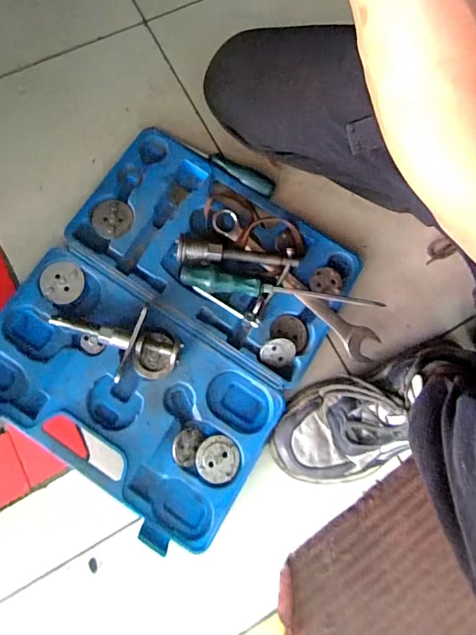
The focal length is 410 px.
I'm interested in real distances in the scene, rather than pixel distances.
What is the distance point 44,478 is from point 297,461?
288 mm

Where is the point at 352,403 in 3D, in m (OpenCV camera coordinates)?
(0.120, 0.088, 0.489)

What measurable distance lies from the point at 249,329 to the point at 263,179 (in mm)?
200

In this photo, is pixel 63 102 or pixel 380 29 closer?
pixel 380 29

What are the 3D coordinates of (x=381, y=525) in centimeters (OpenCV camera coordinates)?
(15.7, 22.9, 53.7)

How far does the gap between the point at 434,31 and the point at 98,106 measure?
44.9 cm

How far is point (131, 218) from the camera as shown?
0.505 metres

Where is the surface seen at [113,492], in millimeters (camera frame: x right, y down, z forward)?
(-140, 188, 471)

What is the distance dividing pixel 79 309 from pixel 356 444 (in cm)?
34.8

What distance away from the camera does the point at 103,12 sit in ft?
1.722

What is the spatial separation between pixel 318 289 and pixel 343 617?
35.5 cm

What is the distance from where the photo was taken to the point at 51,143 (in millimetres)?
510

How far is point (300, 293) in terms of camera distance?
1.701ft

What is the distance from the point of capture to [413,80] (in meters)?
0.246

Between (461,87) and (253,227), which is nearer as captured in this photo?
(461,87)

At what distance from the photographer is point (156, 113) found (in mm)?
538

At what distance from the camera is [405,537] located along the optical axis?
53.5 cm

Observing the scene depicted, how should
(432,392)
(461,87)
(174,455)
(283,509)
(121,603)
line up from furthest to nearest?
(283,509) > (121,603) > (174,455) > (432,392) > (461,87)

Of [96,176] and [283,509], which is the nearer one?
[96,176]

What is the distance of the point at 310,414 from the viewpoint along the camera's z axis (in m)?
0.494

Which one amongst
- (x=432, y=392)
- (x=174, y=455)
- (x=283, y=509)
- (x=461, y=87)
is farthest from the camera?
(x=283, y=509)

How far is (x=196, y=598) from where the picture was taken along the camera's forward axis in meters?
0.671

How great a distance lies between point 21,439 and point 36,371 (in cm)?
8.4
